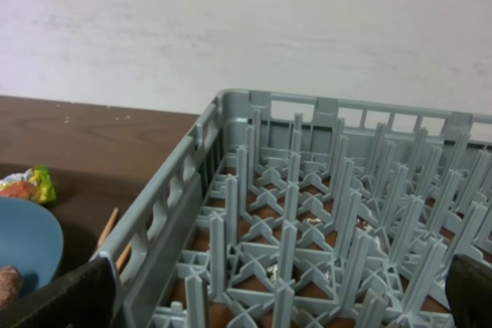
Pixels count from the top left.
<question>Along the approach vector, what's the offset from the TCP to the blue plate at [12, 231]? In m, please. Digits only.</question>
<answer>0.163</answer>
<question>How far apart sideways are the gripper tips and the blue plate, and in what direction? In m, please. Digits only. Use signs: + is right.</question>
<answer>-0.239</answer>
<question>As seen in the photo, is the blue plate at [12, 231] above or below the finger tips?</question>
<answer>above</answer>
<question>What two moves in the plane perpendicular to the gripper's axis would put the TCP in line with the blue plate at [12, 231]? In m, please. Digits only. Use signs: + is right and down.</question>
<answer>-0.239, 0.102</answer>
